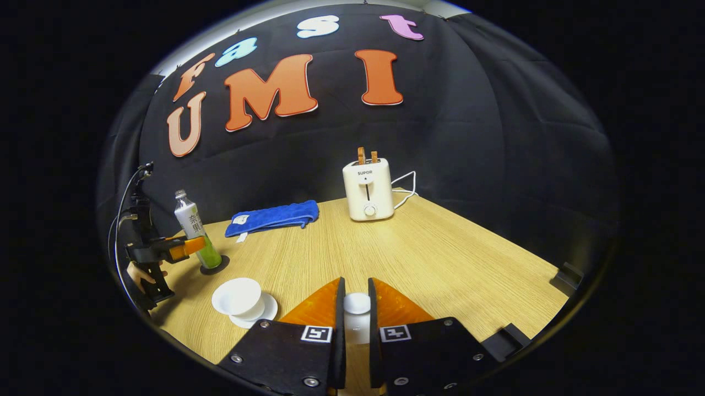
Question: Please tell me whether point <413, 306> or the cup seen at <238, 297> is farther from the camera.
Answer: cup seen at <238, 297>

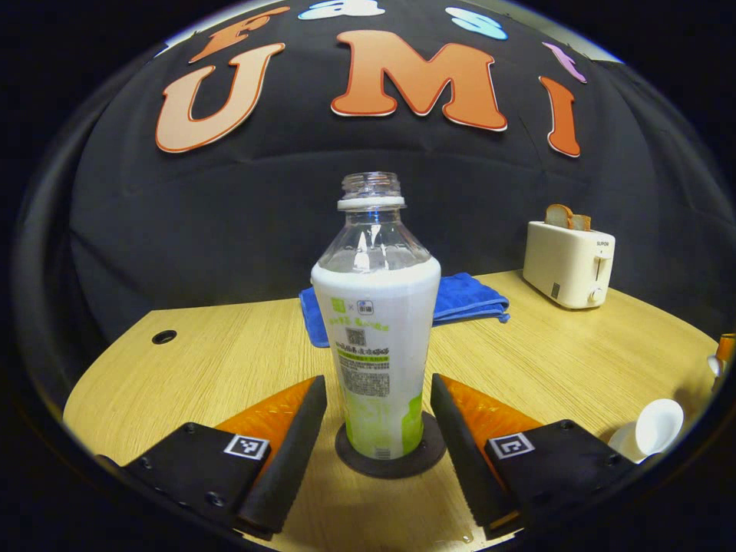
Question: Please tell me whether the blue towel seen at <472, 299> or the bench seen at <576, 361> is farther from the camera.
Answer: blue towel

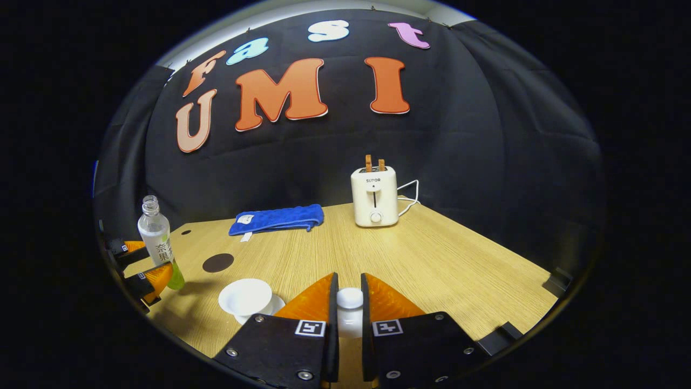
Question: Please tell me whether the toaster seen at <374, 195> or point <389, 111> is farther from the camera.
Answer: point <389, 111>

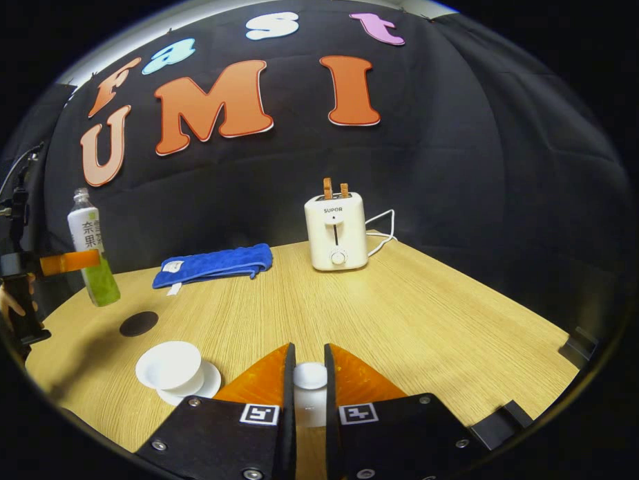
Question: Please tell me whether the lid seen at <310, 376> or the tabletop seen at <387, 319> is farther from the camera.
Answer: tabletop

